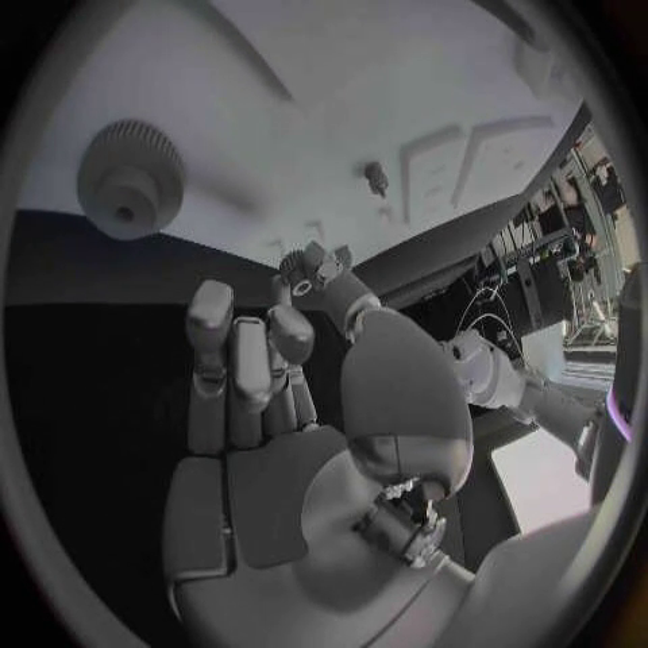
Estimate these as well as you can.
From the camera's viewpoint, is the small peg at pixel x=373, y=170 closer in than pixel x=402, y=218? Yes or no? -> Yes
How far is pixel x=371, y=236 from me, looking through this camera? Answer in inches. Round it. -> Depth: 9 inches.
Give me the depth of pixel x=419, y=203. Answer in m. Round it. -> About 0.16 metres.
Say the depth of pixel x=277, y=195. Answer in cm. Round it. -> The camera is 11 centimetres from pixel x=277, y=195.
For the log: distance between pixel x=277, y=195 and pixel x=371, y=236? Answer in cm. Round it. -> The distance is about 14 centimetres.
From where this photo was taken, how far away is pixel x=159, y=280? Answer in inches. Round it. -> Around 6 inches.
